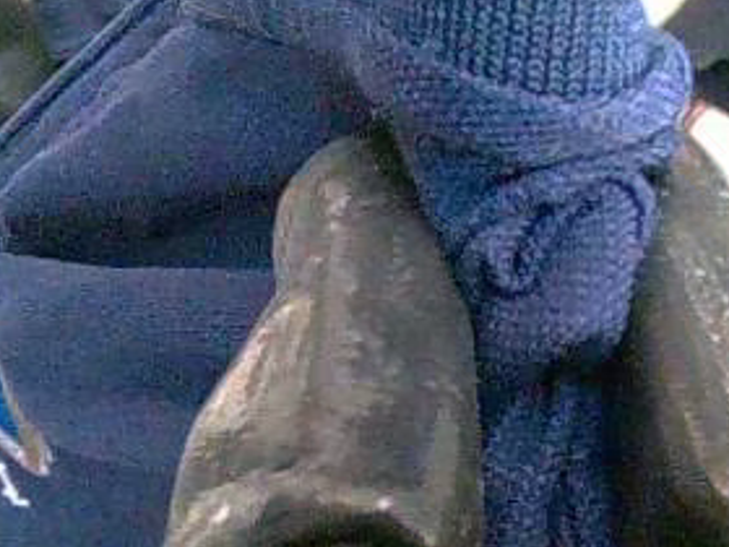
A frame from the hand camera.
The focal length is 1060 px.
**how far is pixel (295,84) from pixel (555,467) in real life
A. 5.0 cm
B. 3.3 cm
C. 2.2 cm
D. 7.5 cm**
A. 5.0 cm

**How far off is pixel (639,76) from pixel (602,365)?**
1.9 cm

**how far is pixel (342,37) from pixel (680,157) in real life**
2.8 cm

